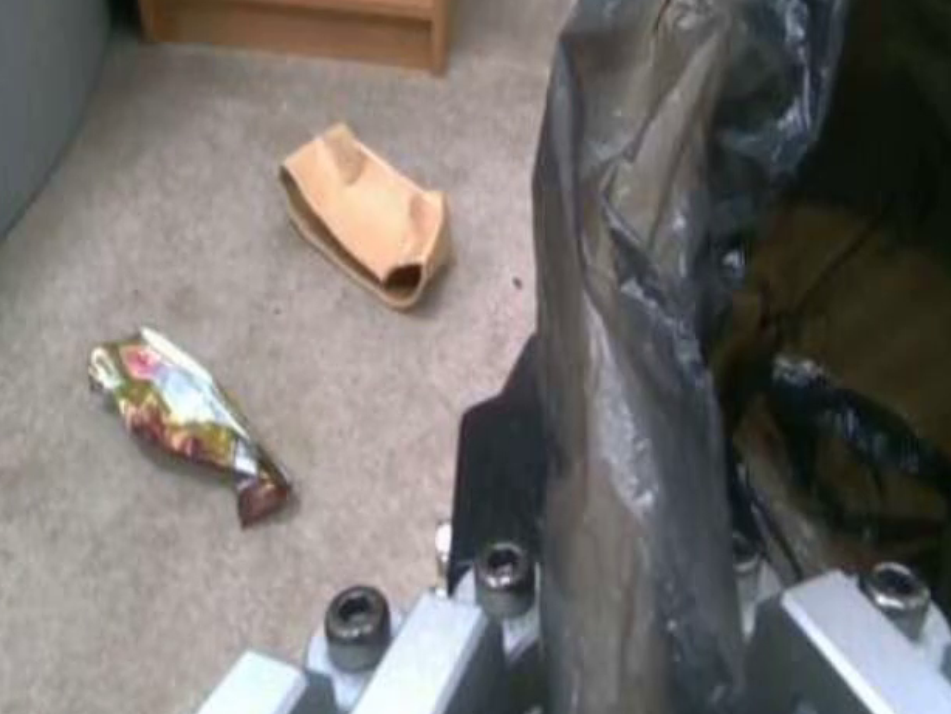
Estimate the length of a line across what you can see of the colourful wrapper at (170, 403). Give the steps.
True size ≈ 18.8 cm
Opposite edges: (110, 343), (277, 510)
Apparent size = √((277 − 110)² + (510 − 343)²) = 236 px
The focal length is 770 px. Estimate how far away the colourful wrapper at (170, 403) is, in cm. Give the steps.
Depth = focal length × true size ÷ apparent size = 770 × 18.8 ÷ 236 = 61.3 cm
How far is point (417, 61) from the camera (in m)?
1.013
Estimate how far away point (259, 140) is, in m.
0.865
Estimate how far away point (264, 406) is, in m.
0.628
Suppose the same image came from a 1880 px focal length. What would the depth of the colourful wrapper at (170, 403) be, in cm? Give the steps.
Depth = focal length × true size ÷ apparent size = 1880 × 18.8 ÷ 236 = 149.8 cm
